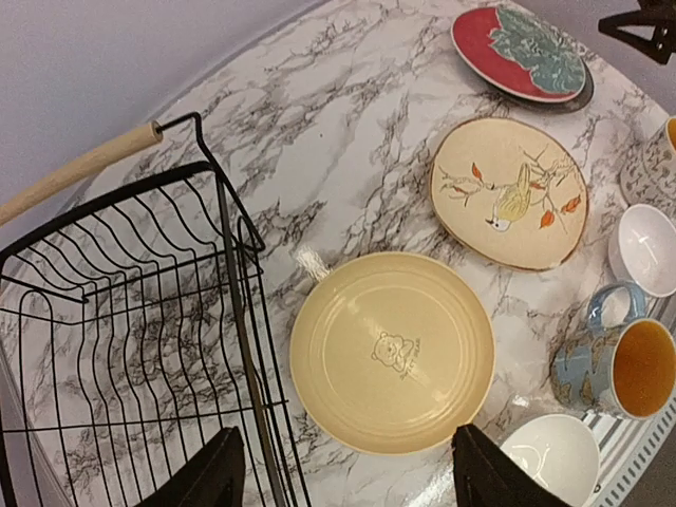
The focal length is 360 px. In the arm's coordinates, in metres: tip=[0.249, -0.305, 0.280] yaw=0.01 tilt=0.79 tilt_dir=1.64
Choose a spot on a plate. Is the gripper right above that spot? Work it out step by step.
Plate: pixel (393, 343)
Spot straight below the gripper: (366, 409)
Gap right in the image ≈ 0.029 m
Gap up in the image ≈ 0.065 m
Image right, in the arm's axes = (cos(yaw), sin(yaw)) = (cos(0.01), sin(0.01)) = (1.000, 0.010)
Image up, in the arm's axes = (-sin(yaw), cos(yaw)) = (-0.010, 1.000)
Move = gap right × image right + gap up × image up = 0.029 × (1.000, 0.010) + 0.065 × (-0.010, 1.000) = (0.028, 0.065) m
New position = tip + move = (0.249, -0.305) + (0.028, 0.065) = (0.277, -0.240) m
Length of the move = √(0.028² + 0.065²) = 0.071 m
Lined up (within 0.02 m)? 0.071 ≥ 0.02, so no
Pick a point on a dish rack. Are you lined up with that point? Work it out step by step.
Dish rack: pixel (139, 348)
Spot straight below the gripper: (366, 409)
Gap right in the image ≈ -0.272 m
Gap up in the image ≈ 0.058 m
Image right, in the arm's axes = (cos(yaw), sin(yaw)) = (cos(0.01), sin(0.01)) = (1.000, 0.010)
Image up, in the arm's axes = (-sin(yaw), cos(yaw)) = (-0.010, 1.000)
Move = gap right × image right + gap up × image up = -0.272 × (1.000, 0.010) + 0.058 × (-0.010, 1.000) = (-0.273, 0.055) m
New position = tip + move = (0.249, -0.305) + (-0.273, 0.055) = (-0.024, -0.250) m
Length of the move = √((-0.273)² + 0.055²) = 0.278 m
Lined up (within 0.02 m)? 0.278 ≥ 0.02, so no
